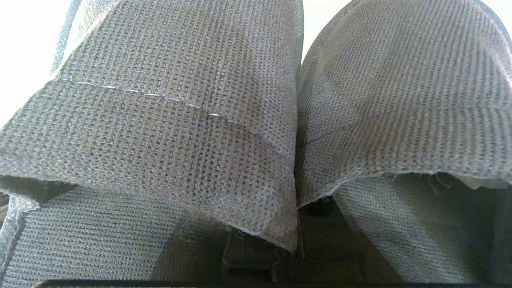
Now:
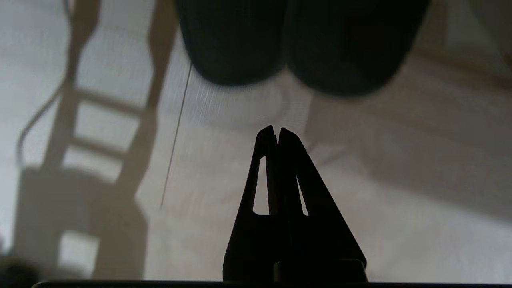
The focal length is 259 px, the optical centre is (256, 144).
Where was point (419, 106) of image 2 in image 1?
out of view
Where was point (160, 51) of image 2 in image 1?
out of view
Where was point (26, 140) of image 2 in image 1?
out of view
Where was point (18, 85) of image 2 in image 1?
out of view
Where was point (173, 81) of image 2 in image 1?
out of view
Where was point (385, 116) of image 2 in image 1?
out of view
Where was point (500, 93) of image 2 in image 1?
out of view
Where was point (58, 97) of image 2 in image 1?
out of view
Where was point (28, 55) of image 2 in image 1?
out of view
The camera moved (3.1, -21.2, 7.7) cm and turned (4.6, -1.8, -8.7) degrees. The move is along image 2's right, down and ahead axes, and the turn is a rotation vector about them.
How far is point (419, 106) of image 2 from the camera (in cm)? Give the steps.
Match in image 1: out of view, so can't triangulate
Depth ≈ 25.8 cm
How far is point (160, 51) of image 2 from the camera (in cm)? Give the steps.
Match in image 1: out of view, so can't triangulate
Depth ≈ 26.5 cm
